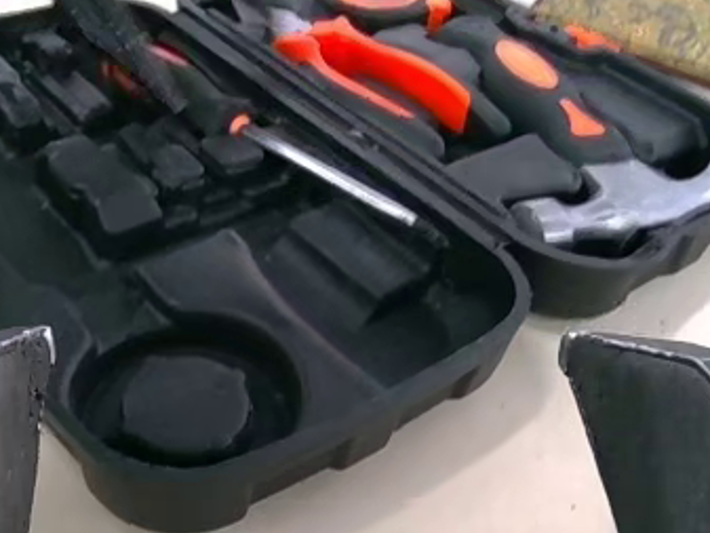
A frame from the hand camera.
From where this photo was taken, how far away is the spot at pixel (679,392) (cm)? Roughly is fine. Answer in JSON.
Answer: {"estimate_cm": 8}
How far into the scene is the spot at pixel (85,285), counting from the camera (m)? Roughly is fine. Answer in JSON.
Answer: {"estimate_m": 0.24}
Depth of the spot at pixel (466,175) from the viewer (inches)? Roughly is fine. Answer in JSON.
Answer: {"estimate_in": 12}
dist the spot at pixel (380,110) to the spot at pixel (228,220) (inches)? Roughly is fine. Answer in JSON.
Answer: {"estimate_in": 3}
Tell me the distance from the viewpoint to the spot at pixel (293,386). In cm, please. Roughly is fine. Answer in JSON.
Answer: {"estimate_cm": 21}
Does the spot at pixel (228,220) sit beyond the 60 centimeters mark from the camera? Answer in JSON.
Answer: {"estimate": false}
